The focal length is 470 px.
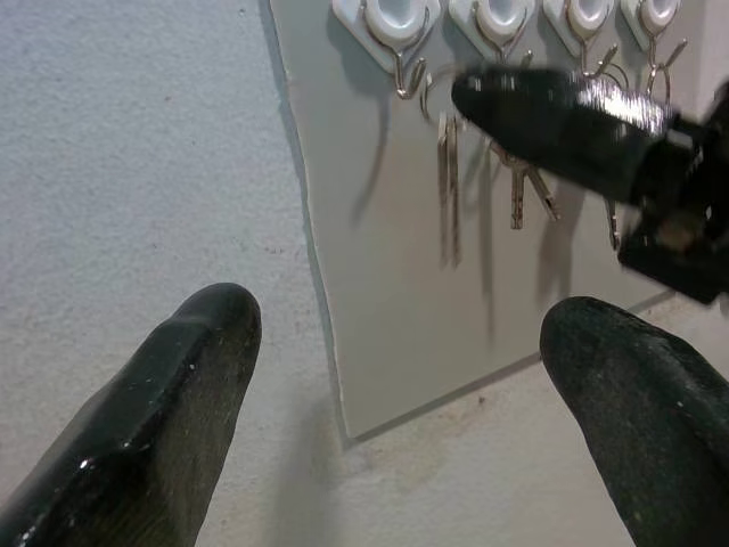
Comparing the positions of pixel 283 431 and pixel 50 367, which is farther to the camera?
pixel 283 431

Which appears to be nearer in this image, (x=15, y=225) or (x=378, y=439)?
(x=15, y=225)

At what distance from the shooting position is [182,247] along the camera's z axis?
0.189 m

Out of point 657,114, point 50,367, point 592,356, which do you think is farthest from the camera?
point 50,367

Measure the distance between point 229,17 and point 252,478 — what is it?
207 millimetres

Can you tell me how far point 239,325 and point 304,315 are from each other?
133 millimetres

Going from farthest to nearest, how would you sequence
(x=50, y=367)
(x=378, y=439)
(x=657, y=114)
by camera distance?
(x=378, y=439)
(x=50, y=367)
(x=657, y=114)

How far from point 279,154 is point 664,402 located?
0.171 meters

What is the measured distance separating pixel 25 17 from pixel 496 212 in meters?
0.220

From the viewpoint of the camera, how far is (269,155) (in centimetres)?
19.7

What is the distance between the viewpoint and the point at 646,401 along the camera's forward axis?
6.9 cm

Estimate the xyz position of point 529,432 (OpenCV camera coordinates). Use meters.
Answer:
(0.113, 0.110, 0.324)

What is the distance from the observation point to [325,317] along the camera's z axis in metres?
0.227

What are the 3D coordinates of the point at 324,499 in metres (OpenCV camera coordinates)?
(-0.024, 0.123, 0.253)

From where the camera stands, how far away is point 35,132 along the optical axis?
159mm

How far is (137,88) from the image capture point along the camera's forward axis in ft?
0.557

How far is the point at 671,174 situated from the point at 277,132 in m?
0.146

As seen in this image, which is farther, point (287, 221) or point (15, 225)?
point (287, 221)

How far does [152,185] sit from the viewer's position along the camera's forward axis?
7.05 inches

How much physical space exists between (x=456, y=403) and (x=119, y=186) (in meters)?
0.216

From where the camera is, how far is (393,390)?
0.847 ft

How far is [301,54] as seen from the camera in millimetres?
193

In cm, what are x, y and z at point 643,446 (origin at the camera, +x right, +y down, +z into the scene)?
(4.1, 2.6, 6.9)
